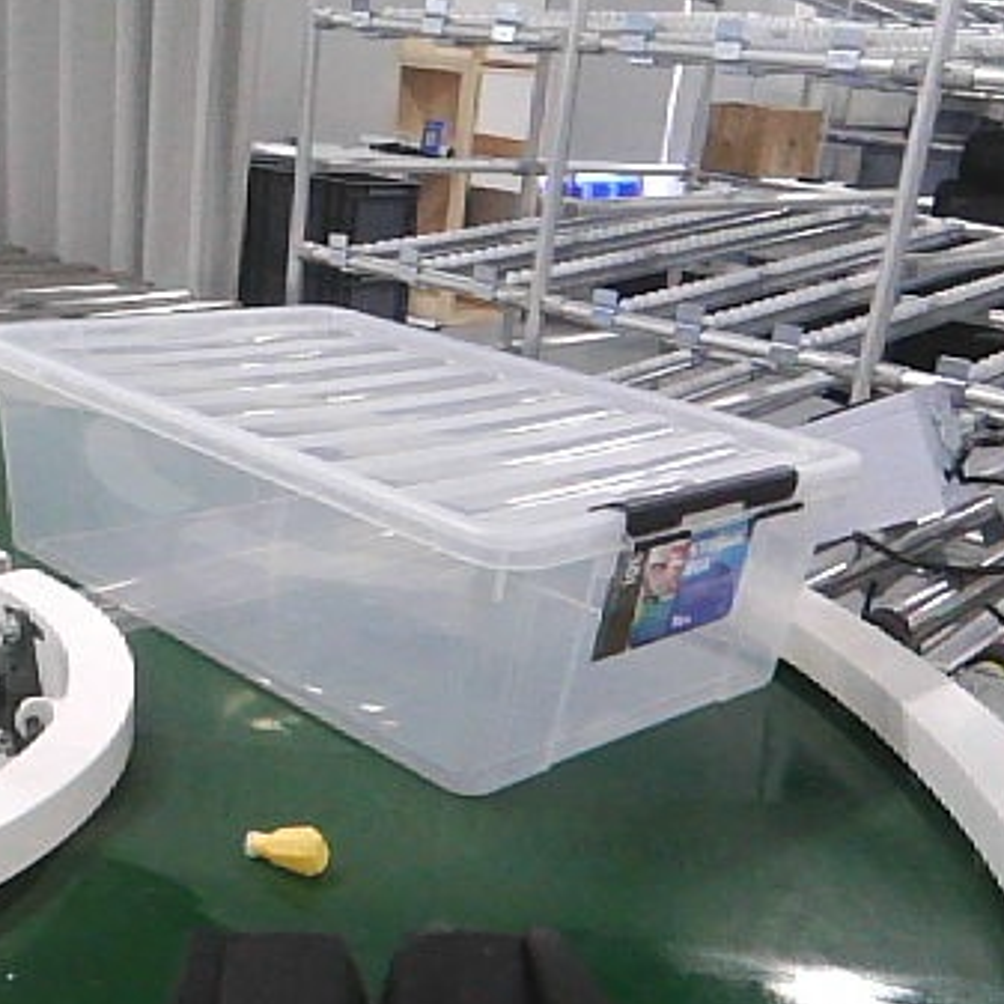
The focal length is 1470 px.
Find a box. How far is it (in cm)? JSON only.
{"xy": [412, 528], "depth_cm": 81.7}
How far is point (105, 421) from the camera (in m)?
1.048
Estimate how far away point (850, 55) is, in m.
2.011
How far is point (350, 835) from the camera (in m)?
0.815
